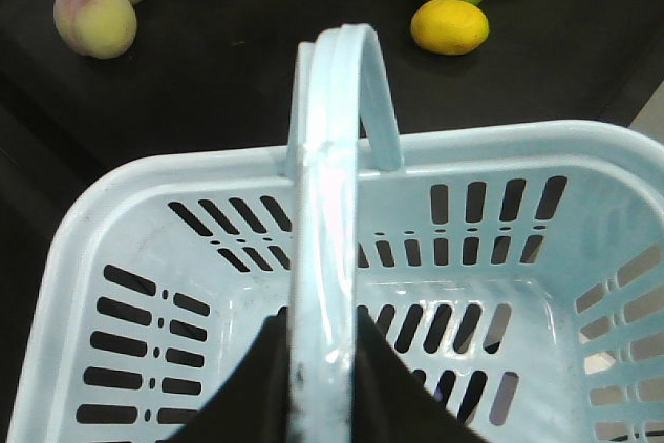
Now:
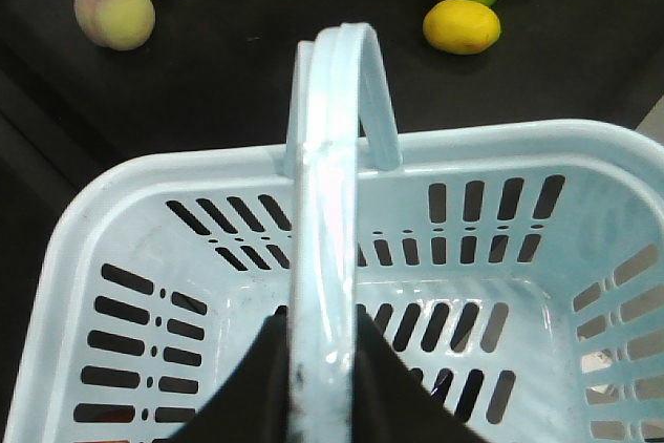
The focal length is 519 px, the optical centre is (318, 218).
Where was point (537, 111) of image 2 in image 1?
[528, 111]
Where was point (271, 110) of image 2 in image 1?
[258, 116]
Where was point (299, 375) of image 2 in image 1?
moved
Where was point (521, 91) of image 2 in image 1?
[512, 91]
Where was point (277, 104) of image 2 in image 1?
[264, 110]
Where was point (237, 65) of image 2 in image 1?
[222, 71]
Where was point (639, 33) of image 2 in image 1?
[629, 28]
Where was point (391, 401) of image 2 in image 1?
on the gripper
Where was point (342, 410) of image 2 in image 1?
moved
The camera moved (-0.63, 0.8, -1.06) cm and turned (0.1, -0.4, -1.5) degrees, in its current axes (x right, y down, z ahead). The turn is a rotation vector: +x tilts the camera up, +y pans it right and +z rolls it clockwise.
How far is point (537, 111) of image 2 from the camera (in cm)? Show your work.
Same point in image 1: (528, 111)
Lens distortion: small
With the camera's turn undone = (528, 111) rotated by (-0.1, 0.4, 1.5) degrees = (535, 117)
Shift in y = 117 − 111 = 6 px, too small to triangulate
Estimated depth ≈ 56.6 cm
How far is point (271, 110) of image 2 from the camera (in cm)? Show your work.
Same point in image 1: (258, 116)
Lens distortion: small
With the camera's turn undone = (258, 116) rotated by (-0.1, 0.4, 1.5) degrees = (264, 116)
Shift in x = 264 − 271 = -7 px, too small to triangulate
Estimated depth ≈ 58.4 cm
